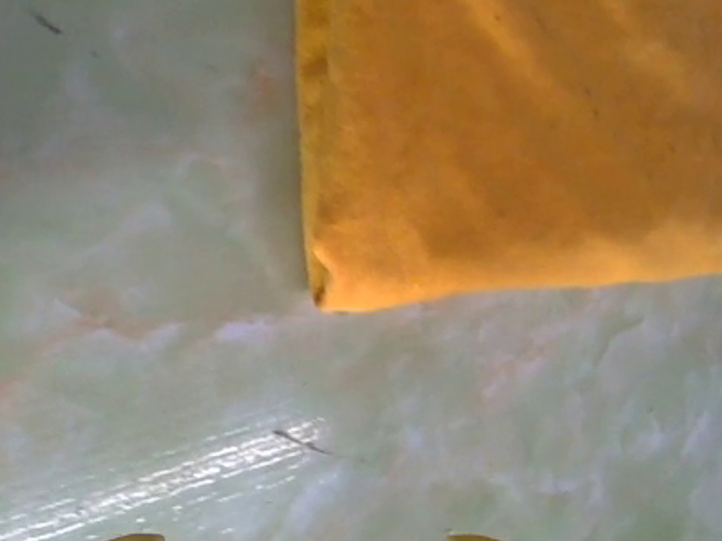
### What's the camera depth reading for pixel (133,467) (centimeters)?
16.1

### What's the range from the camera to pixel (451,207) (centimeters)?
17.9

### Work out which of pixel (344,493) and pixel (330,241) is closer to the camera.
pixel (330,241)

### Tell me how far into the scene pixel (587,142) sits, measured from the camera. In centimeters, please.
20.6

### Where along the depth axis is pixel (252,350), counting from the camera (centimeters)?
17.6

### Distance from pixel (587,142) to pixel (252,350) (centimeters)?
11.0

### Along the viewing direction, how far away is pixel (437,53) (centimeters)?
17.6

### Could you tell me how far apart pixel (133,467) and pixel (330,241) really are (centimeters)?
7.0

